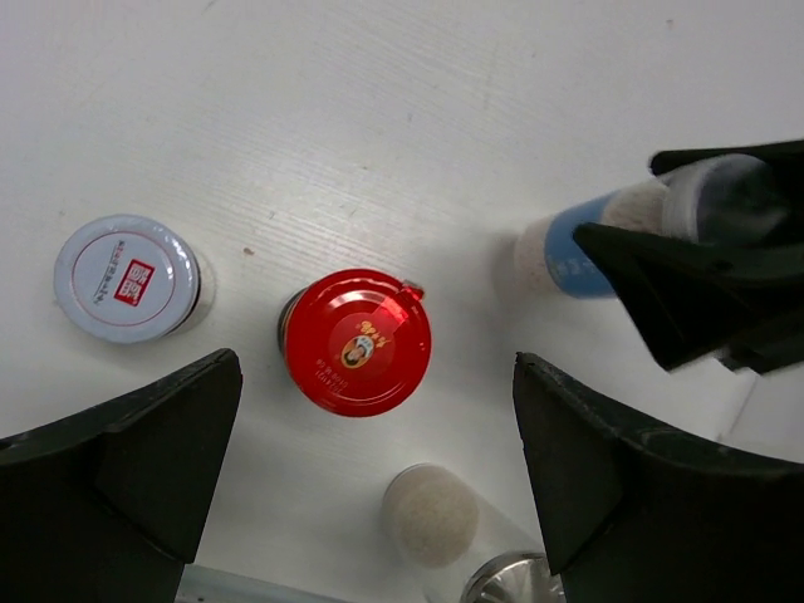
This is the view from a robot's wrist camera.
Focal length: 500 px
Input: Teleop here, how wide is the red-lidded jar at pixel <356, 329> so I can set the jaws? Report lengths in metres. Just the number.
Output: 0.065
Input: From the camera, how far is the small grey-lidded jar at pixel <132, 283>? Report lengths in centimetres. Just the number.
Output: 22.8
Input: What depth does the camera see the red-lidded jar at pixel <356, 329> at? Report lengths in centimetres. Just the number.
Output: 21.3
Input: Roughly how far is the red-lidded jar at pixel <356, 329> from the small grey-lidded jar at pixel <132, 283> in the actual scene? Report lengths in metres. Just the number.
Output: 0.108
